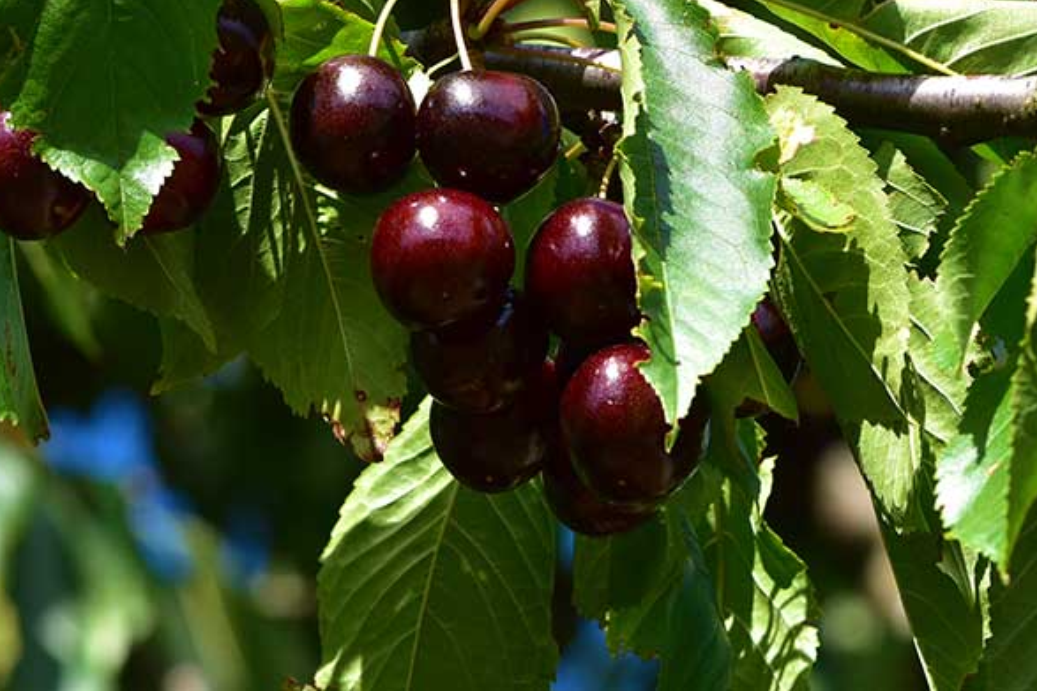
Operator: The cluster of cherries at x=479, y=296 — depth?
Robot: 47.6 cm
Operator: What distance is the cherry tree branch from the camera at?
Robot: 52.5 cm
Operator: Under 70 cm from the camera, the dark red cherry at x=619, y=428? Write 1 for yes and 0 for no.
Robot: 1
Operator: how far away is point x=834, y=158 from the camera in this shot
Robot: 49.1 cm
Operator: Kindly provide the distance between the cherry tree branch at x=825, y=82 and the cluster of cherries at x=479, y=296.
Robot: 8.5 cm
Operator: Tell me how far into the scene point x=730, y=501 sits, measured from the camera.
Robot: 52.4 cm
